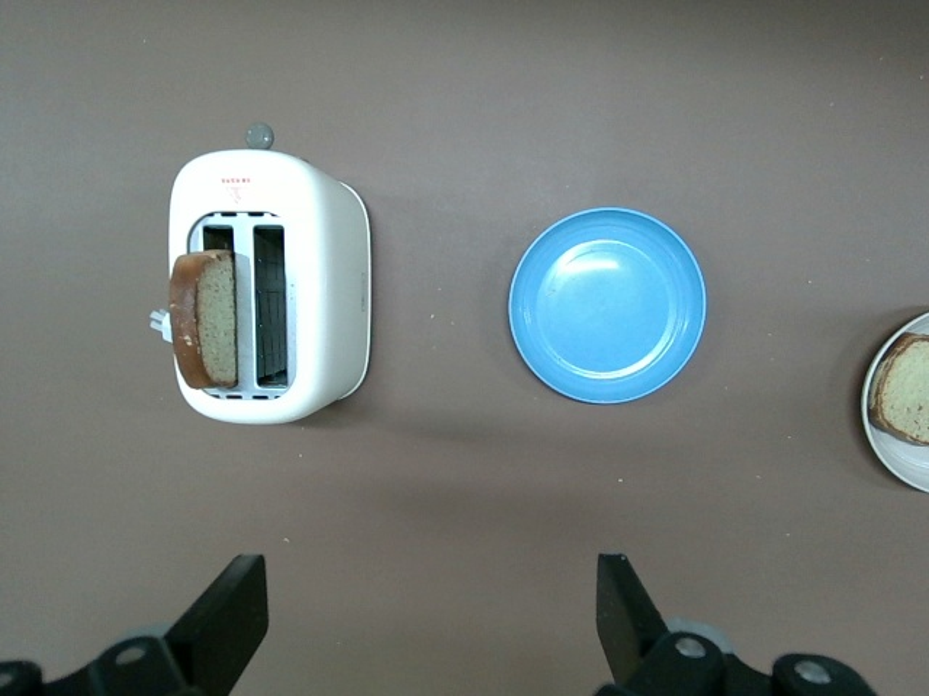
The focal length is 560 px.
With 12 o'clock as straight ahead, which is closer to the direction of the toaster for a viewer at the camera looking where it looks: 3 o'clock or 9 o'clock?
9 o'clock
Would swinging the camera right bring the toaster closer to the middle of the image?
no
